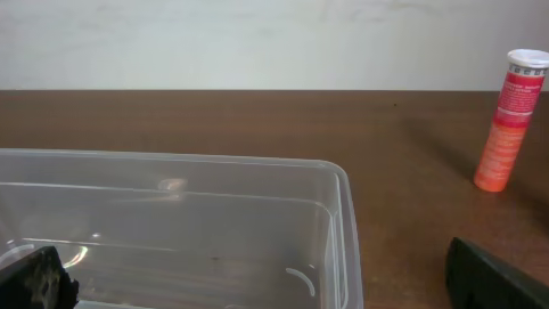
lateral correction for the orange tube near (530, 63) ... 9 inches to the right.
